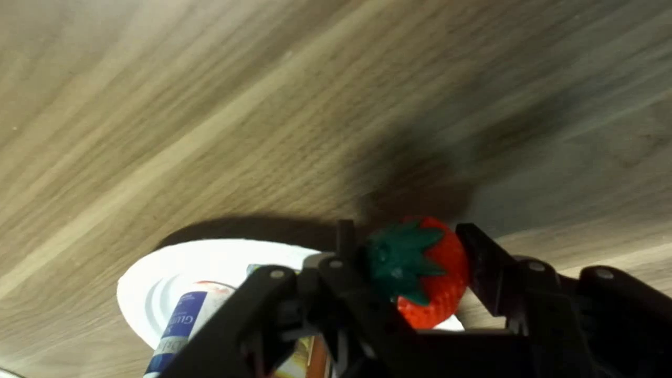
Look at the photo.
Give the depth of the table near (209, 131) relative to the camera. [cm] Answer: 15.8 cm
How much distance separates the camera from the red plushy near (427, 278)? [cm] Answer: 13.8 cm
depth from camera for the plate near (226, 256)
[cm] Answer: 18.1 cm
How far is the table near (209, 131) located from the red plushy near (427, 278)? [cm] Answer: 10.3 cm
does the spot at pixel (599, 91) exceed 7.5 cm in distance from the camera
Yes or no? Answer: yes
